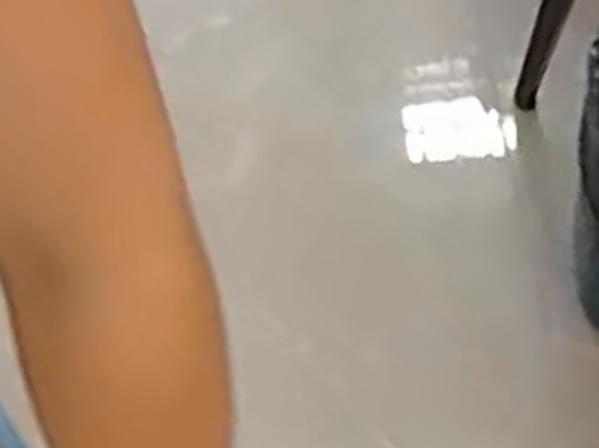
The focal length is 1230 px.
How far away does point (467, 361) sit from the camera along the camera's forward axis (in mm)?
1298

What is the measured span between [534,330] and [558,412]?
99 millimetres

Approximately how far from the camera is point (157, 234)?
0.336 m

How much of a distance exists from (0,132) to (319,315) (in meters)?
1.028

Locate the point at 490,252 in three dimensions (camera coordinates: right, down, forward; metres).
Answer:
(0.214, 0.031, 1.362)

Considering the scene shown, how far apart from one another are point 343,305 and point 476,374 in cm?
16.4

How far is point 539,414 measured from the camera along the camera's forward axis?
1.255 m

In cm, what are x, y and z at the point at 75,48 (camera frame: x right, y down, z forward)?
(-5.4, -4.3, 31.1)

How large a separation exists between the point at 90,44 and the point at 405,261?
107.1 centimetres

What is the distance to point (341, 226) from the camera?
4.577 ft

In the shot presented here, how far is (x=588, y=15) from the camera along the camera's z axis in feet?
5.113

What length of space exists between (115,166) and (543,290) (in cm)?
106.1

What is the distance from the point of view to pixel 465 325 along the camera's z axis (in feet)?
4.330

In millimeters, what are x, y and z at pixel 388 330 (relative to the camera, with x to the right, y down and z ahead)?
(96, 115, 1320)

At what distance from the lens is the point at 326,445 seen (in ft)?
4.079

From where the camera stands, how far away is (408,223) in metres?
1.405

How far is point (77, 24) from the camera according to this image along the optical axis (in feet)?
1.017
